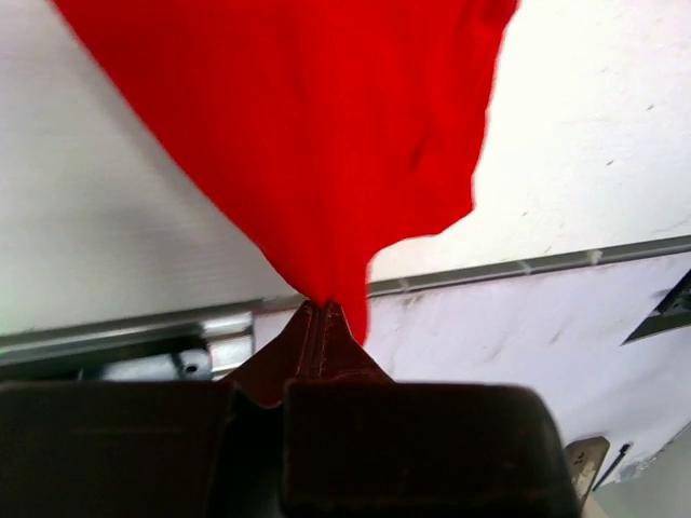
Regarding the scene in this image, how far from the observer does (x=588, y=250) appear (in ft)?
0.991

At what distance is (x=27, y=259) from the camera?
0.537 ft

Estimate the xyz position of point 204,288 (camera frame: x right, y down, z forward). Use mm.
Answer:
(-63, 12, 202)

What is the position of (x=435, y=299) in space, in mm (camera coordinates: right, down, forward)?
(61, 23, 265)

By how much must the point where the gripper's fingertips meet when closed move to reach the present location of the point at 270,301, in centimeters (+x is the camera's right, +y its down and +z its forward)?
(-3.0, 0.3, 7.2)

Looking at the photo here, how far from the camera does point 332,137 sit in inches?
6.56

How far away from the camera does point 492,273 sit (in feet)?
0.898

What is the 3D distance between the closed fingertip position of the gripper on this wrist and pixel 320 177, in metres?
0.057

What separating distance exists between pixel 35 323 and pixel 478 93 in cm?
21.8

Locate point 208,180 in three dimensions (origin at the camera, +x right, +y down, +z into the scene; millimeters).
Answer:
(-49, -32, 163)

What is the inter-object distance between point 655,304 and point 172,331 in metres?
0.424

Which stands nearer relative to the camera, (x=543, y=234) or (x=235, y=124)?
(x=235, y=124)

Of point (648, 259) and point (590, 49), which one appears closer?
point (590, 49)

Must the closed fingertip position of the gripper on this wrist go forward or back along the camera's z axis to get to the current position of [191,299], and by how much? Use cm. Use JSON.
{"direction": "forward", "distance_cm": 5.4}

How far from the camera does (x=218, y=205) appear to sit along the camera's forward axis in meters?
0.170

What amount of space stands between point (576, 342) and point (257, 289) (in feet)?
1.021

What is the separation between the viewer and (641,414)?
0.625 meters

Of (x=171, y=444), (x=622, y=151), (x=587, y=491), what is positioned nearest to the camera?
(x=171, y=444)

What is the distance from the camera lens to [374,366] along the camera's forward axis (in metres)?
0.088

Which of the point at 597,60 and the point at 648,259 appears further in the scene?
the point at 648,259

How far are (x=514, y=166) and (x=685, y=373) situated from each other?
55.1cm

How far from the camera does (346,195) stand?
0.184 meters

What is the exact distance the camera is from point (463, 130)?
0.194 meters

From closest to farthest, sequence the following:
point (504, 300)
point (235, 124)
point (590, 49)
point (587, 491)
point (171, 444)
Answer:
point (171, 444), point (235, 124), point (590, 49), point (504, 300), point (587, 491)

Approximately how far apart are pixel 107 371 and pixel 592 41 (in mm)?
278

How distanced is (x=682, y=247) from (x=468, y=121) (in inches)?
10.73

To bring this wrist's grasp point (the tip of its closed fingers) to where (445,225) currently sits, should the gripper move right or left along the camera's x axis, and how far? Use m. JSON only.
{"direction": "right", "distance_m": 0.063}
